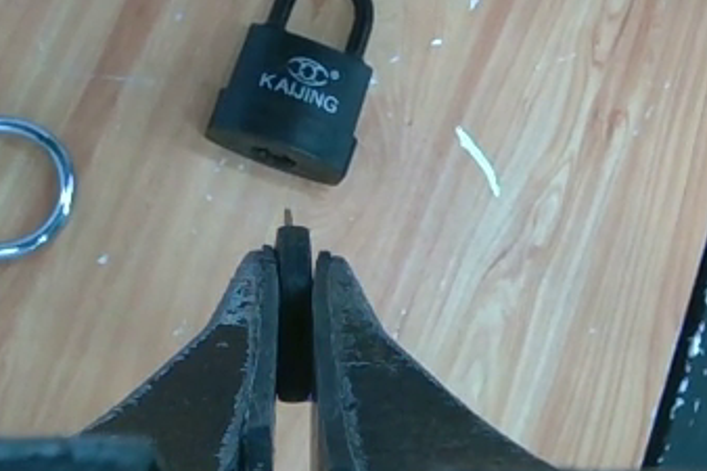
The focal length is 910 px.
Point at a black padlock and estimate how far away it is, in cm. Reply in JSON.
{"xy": [287, 111], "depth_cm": 34.8}
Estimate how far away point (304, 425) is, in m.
0.090
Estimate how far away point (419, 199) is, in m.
0.381
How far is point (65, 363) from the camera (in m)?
0.341
